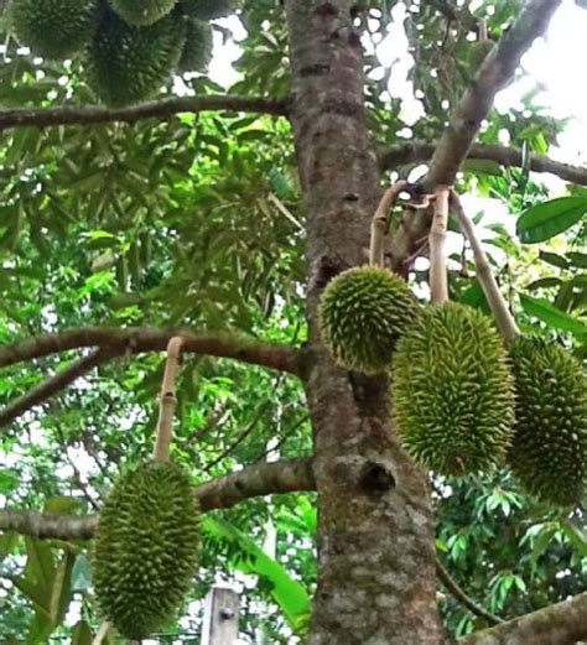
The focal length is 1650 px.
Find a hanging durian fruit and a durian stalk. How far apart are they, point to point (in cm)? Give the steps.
Hanging durian fruit: at (149, 532), depth ≈ 217.4 cm
Durian stalk: at (486, 274), depth ≈ 222.4 cm
Gap in the image plane ≈ 56.4 cm
Depth gap = 222.4 - 217.4 = 5.0 cm
Straight-line distance = √(gap in the image plane² + depth gap²) = √(56.4² + 5.0²) = 56.6 cm
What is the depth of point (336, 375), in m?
2.453
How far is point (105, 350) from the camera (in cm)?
261.8
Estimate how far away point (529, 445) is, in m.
2.121
